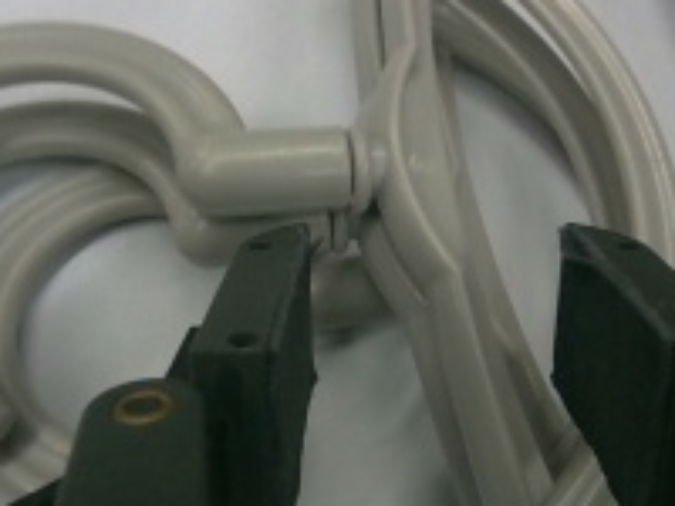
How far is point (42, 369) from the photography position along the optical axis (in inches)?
4.98

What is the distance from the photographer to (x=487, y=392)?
0.300 feet

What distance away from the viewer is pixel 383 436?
13.2 cm

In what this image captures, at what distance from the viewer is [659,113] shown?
0.566ft

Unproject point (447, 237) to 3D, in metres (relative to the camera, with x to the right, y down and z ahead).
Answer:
(0.015, -0.002, 0.096)

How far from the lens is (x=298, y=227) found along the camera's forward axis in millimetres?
101

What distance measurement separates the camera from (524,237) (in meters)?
0.153

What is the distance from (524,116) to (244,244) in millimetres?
92

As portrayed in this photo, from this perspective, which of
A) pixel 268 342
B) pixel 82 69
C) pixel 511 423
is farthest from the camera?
pixel 82 69

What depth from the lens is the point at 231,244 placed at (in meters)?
0.109

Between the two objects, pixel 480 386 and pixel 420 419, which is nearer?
pixel 480 386

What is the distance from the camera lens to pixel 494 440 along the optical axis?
0.090 metres

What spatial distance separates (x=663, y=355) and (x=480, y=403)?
28mm

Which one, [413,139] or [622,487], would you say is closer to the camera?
[622,487]

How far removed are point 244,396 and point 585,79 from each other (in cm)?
9.3

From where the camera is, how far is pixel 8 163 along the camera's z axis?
0.136 meters

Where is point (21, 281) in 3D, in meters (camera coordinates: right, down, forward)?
(-0.053, 0.005, 0.127)

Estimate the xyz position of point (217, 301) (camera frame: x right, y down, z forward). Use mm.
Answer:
(-13, 5, 81)

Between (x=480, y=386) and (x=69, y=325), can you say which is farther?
(x=69, y=325)

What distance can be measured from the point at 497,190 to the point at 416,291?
6.5 centimetres

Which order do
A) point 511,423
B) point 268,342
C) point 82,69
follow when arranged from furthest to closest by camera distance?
point 82,69, point 511,423, point 268,342

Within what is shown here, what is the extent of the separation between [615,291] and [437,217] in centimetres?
2.7
